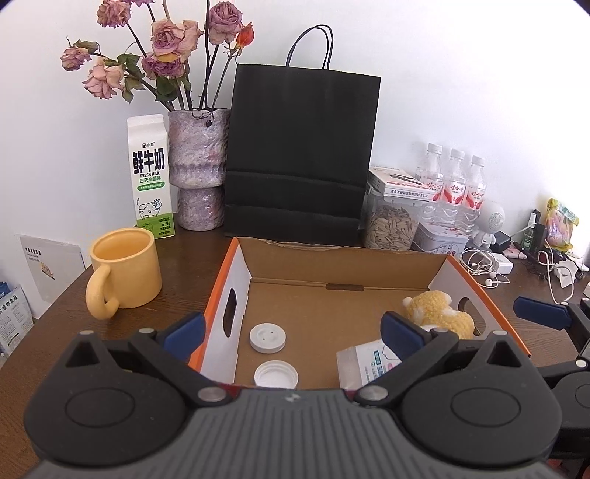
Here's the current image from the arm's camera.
Tell me the distance between the point at (501,135) and the point at (371,371). Report lengths in millimetres.
That's roughly 656 millimetres.

How far away from the viewer does the point at (371,371) sit (millimetres)?
The depth is 211 millimetres.

How much farther from the viewer is the point at (298,187) than the point at (330,81) (millimetres)?
By about 82 millimetres.

What's the distance from my viewpoint to the point at (130,327) (millimetres)?
The point at (130,327) sits about 286 millimetres away.

Tell me how far into the scene the point at (329,225) sits, measured from the camera. Report lengths in millimetres.
About 510 millimetres.

